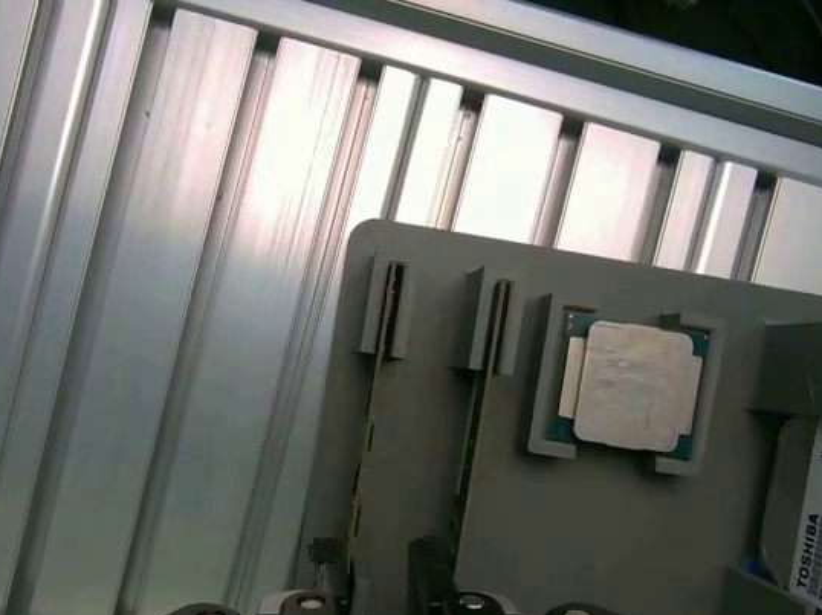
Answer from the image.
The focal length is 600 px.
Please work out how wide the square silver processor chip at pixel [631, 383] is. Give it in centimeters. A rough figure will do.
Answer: Something like 4 centimeters.
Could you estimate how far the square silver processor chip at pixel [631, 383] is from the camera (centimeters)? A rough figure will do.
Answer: About 21 centimeters from the camera.
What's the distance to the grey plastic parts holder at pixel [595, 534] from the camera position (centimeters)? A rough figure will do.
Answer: The depth is 22 centimeters.
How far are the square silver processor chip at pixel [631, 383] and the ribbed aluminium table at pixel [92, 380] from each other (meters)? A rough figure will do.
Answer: Close to 0.20 meters.
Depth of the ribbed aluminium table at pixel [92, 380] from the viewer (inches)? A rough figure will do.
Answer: I'd estimate 9 inches.
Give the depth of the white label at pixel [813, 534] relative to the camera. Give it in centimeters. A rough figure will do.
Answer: The white label at pixel [813, 534] sits about 20 centimeters away.
